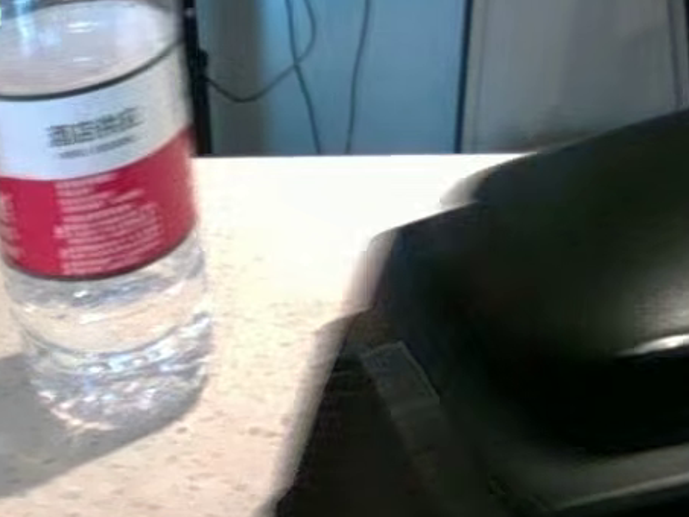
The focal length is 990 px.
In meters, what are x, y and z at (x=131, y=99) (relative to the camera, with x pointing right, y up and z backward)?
(-0.057, 0.043, -0.264)

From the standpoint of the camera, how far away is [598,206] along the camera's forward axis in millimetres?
72

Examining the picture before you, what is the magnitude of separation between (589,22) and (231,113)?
0.556m

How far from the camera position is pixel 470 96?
68.74 inches

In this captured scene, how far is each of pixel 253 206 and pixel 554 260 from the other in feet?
1.210

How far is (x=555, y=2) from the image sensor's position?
163.0 centimetres

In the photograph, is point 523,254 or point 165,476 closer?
point 523,254

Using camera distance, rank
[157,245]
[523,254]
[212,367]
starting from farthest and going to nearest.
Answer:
[212,367] → [157,245] → [523,254]

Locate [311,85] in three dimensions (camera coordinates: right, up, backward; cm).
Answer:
(-6.4, 28.0, -169.6)

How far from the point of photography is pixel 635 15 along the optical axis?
5.292ft

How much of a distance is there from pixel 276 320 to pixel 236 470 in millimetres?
76

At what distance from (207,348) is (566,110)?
1.460 m

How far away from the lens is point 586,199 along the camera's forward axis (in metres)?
0.073

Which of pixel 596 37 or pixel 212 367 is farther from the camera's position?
pixel 596 37

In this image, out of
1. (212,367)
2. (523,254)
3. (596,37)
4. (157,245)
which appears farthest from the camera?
(596,37)

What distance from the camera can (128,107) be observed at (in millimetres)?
264

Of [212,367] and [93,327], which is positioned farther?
[212,367]

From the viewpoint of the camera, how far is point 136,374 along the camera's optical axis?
0.308 meters

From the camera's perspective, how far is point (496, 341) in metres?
0.065

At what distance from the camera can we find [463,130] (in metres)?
1.751

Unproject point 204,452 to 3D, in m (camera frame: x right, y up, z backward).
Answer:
(-0.044, -0.062, -0.310)

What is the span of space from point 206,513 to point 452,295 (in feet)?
0.778

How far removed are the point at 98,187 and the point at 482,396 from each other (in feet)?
0.720
